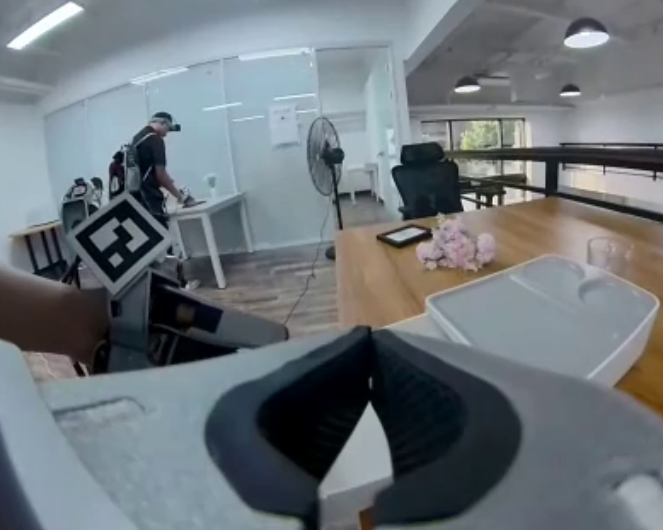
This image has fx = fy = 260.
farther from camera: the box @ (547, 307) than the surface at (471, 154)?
No.
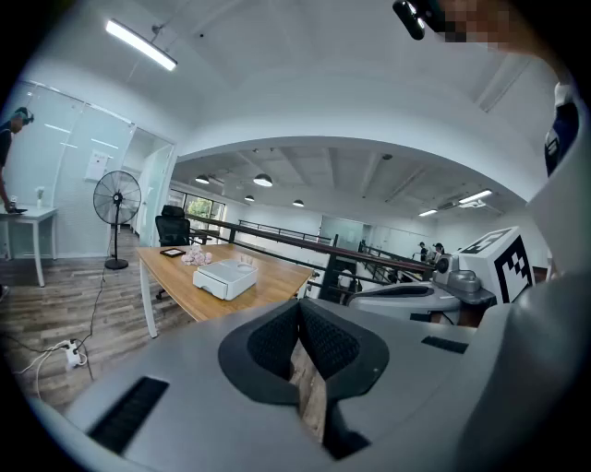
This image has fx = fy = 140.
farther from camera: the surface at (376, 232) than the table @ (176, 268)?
Yes.
